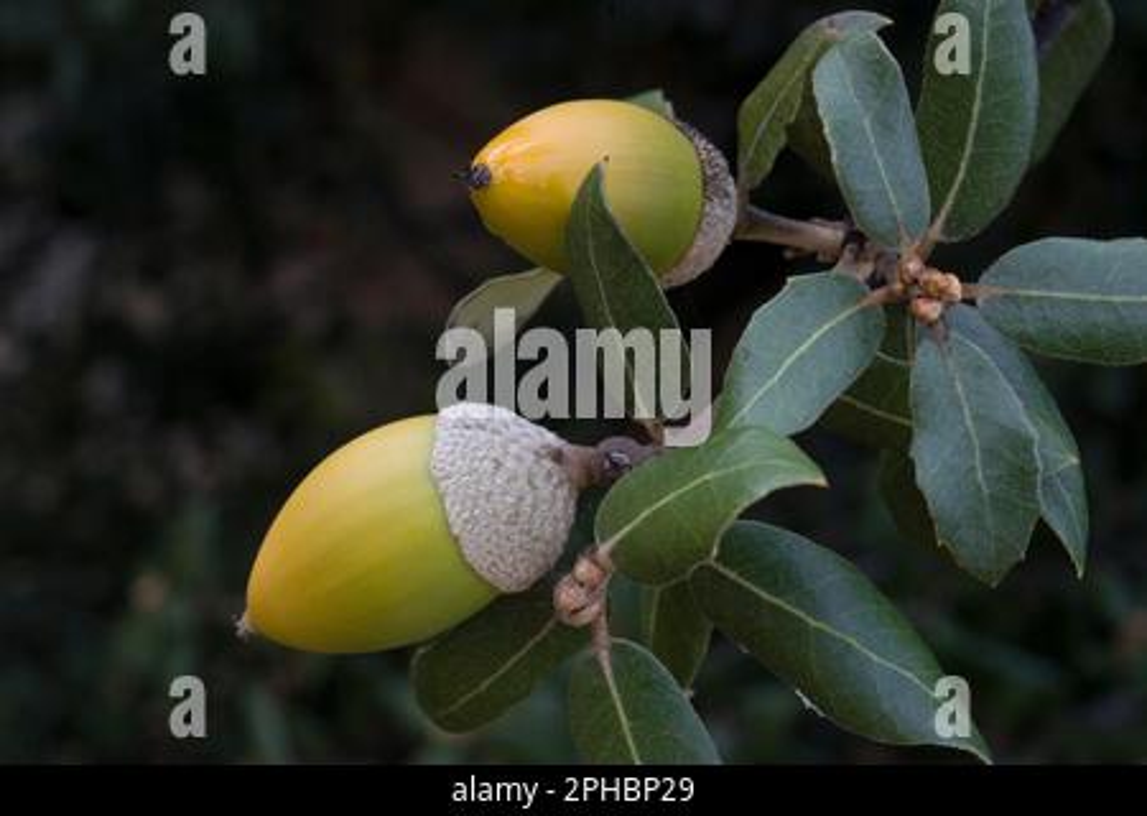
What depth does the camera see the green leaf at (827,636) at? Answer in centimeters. ~23.6 cm
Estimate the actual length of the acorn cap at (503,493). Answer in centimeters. ~1.6 cm
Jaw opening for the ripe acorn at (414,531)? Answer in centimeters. ~1.8 cm
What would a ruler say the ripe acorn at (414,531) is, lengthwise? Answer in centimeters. ~3.2 cm
